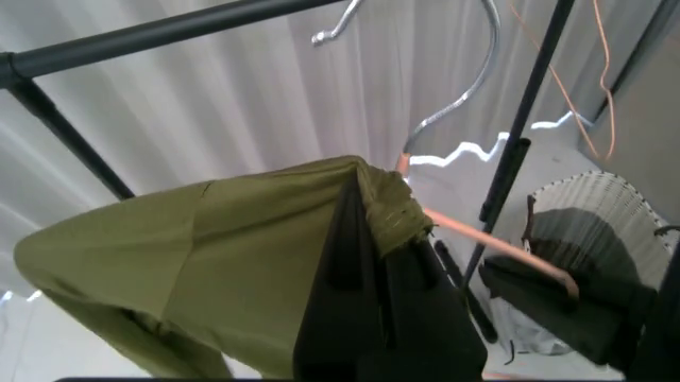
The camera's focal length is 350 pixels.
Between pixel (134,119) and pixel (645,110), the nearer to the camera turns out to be pixel (134,119).
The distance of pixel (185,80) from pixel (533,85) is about 91 cm.
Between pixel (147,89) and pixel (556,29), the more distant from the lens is pixel (147,89).
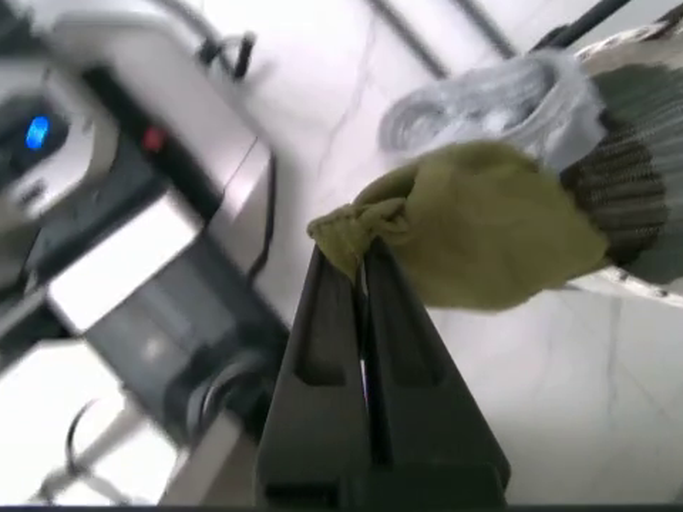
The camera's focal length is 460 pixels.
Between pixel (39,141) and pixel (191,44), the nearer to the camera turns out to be pixel (39,141).
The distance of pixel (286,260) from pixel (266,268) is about 4 cm.
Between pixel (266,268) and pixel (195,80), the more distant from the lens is pixel (266,268).
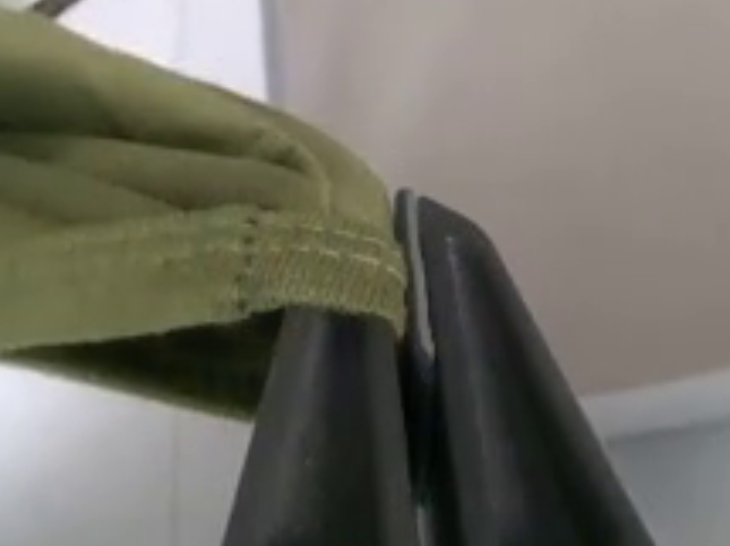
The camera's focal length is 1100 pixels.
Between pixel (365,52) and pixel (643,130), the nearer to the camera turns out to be pixel (643,130).
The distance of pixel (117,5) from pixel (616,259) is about 59 cm.
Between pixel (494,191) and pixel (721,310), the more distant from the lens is pixel (494,191).
